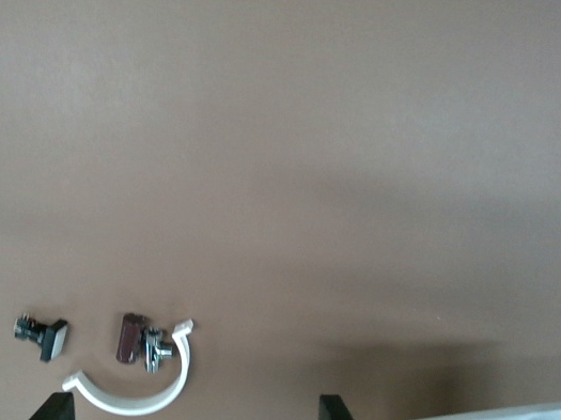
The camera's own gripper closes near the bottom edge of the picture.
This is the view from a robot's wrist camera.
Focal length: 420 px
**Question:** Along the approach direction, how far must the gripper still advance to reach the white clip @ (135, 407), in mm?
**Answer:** About 393 mm

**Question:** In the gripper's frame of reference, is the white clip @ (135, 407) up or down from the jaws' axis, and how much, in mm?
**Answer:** 176 mm down

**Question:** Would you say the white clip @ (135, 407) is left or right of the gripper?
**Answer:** Left

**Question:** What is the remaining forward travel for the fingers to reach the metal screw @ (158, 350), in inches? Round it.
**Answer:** About 15 in

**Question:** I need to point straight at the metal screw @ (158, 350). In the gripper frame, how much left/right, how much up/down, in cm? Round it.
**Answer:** 7 cm left and 9 cm down

